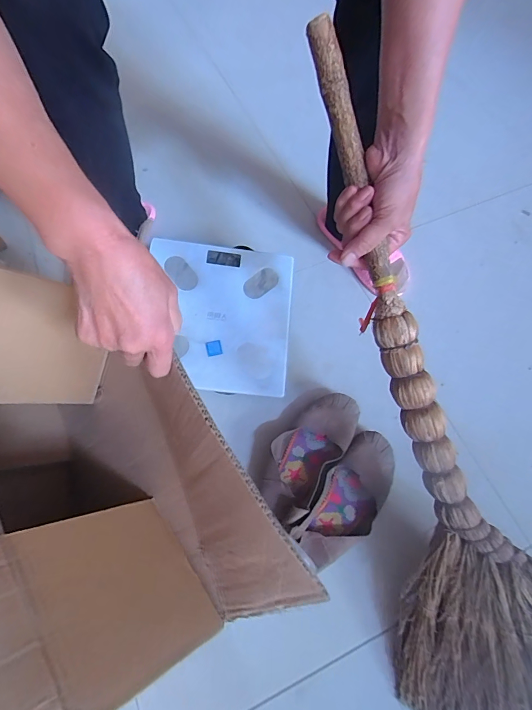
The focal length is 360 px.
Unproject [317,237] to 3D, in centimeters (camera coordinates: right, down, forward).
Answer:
(11.0, -25.3, 76.0)

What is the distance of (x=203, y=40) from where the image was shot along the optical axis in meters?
0.961

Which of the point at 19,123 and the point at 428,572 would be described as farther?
the point at 428,572

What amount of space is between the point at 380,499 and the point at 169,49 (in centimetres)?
119.3

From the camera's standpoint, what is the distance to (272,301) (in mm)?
635

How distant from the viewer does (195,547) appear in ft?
1.365

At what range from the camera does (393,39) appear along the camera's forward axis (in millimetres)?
322

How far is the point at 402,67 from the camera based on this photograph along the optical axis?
0.326 meters

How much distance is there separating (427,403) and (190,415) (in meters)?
0.266

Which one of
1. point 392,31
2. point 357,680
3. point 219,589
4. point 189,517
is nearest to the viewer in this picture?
point 392,31

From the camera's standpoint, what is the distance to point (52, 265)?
2.471ft

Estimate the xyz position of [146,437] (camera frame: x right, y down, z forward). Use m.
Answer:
(-0.160, 0.109, 0.472)

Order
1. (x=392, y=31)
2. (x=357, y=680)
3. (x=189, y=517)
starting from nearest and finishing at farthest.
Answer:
1. (x=392, y=31)
2. (x=189, y=517)
3. (x=357, y=680)

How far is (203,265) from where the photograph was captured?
2.068 ft

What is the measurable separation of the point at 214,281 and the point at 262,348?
0.148m

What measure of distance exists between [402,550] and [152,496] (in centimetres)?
34.1

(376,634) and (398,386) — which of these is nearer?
(398,386)

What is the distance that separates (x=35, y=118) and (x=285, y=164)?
0.739 m

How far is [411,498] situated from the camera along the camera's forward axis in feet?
1.656

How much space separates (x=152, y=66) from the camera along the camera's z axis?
3.067 feet

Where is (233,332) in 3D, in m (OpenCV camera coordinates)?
(-0.057, -0.040, 0.616)

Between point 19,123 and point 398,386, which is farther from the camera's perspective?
point 398,386

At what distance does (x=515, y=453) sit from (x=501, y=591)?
11.83 inches
